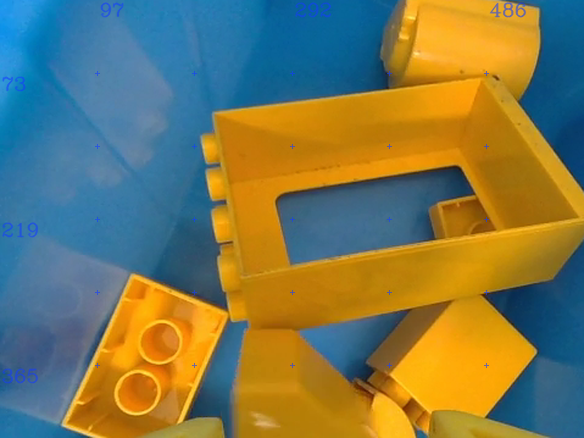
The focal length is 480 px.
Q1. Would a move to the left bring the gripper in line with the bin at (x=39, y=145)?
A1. Yes

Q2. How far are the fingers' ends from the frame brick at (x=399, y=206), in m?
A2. Something like 0.107 m.

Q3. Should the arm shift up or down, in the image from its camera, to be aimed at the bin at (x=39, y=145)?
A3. Move the hand up.

